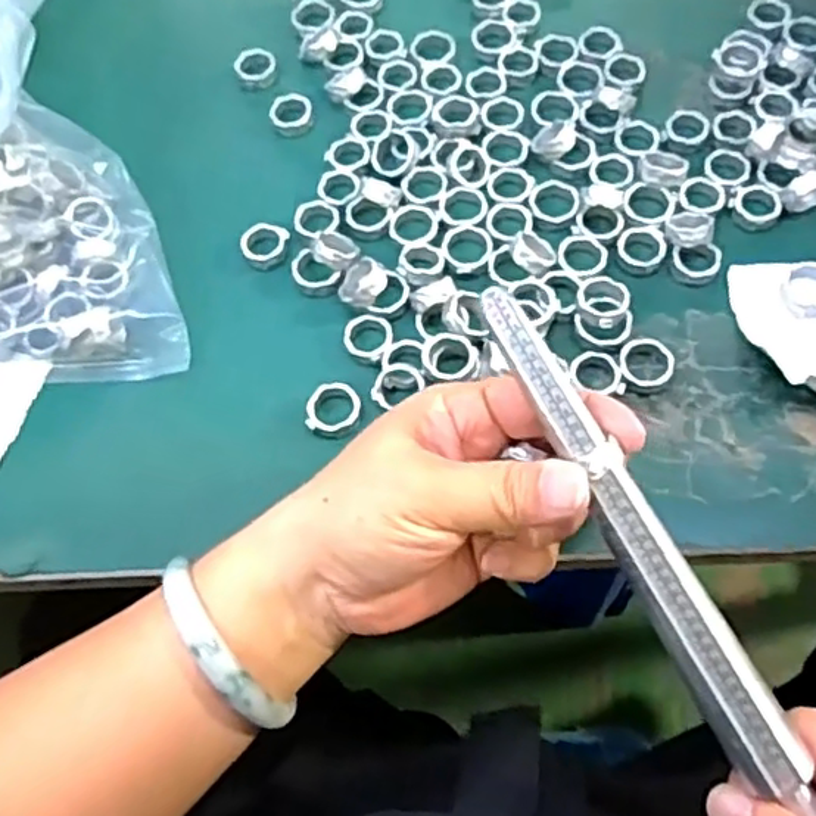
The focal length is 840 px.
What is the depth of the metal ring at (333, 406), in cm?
34.6
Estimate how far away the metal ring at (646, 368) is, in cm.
34.7
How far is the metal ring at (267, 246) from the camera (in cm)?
38.5
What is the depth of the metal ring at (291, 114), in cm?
41.7
